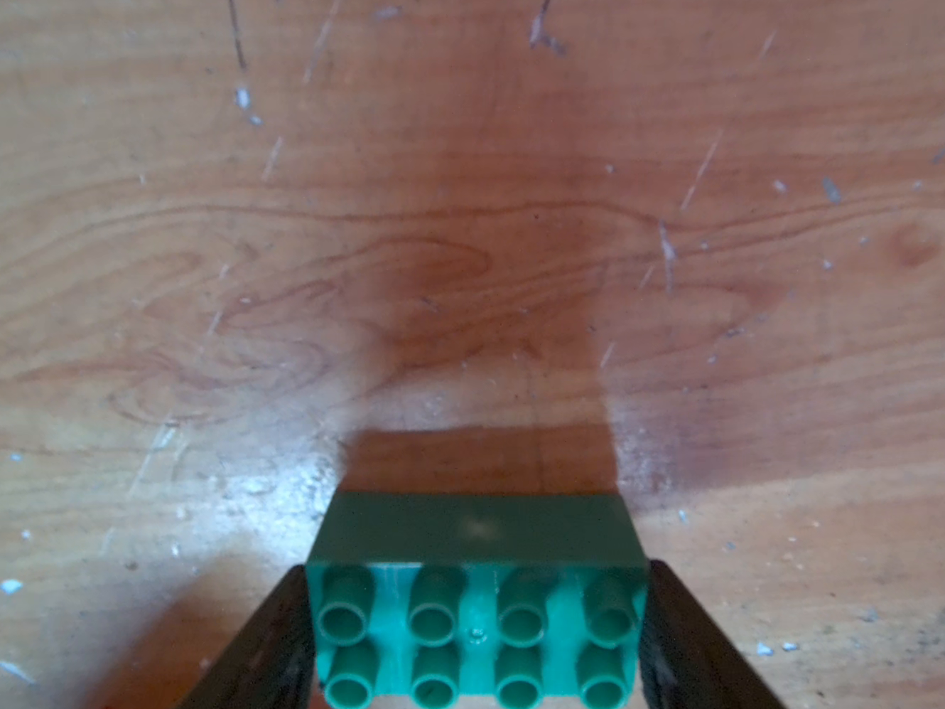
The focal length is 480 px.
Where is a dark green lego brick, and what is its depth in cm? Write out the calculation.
Location: (468, 595)
Edge pixels: (311, 601), (644, 602)
Size in pixels = √((644 − 311)² + (602 − 601)²) = 333 px
Actual size ≈ 5.9 cm
Depth = focal length × actual size ÷ size in pixels = 480 × 5.9 ÷ 333 = 8.5 cm
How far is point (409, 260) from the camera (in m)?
0.094
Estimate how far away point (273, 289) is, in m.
0.095
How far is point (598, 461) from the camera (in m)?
0.106
